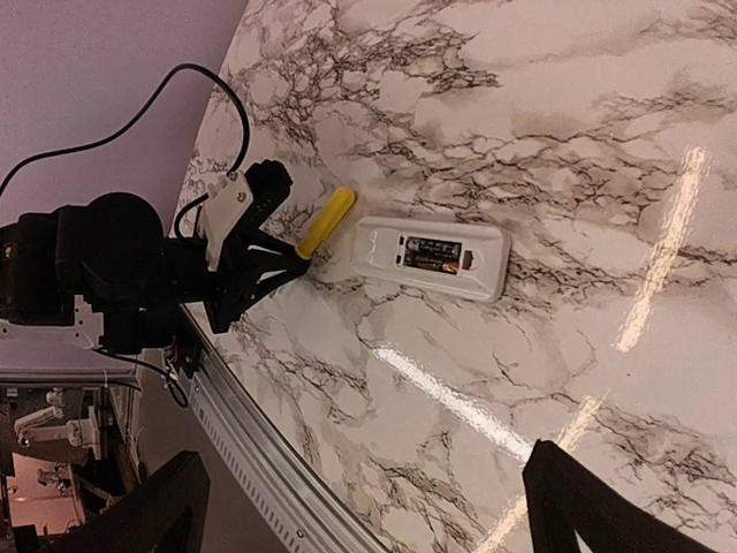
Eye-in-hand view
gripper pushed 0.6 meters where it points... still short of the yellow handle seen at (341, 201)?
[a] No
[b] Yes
a
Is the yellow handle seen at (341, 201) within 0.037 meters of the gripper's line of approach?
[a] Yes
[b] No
a
